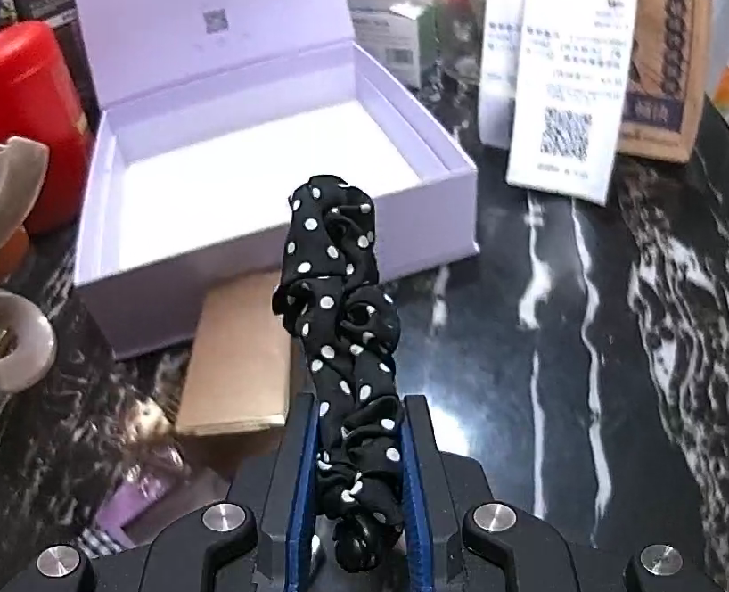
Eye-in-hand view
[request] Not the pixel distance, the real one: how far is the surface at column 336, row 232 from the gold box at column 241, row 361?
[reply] My estimate is 106 millimetres.
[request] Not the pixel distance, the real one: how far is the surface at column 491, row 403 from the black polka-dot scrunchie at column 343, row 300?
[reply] My estimate is 147 millimetres.
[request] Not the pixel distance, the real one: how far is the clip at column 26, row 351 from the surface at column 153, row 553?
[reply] My estimate is 129 millimetres.
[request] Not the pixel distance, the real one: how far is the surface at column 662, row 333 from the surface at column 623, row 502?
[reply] My estimate is 102 millimetres.
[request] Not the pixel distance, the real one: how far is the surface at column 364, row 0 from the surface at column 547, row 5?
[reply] My estimate is 207 millimetres.
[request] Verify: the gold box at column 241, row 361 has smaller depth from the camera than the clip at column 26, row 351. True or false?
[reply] False
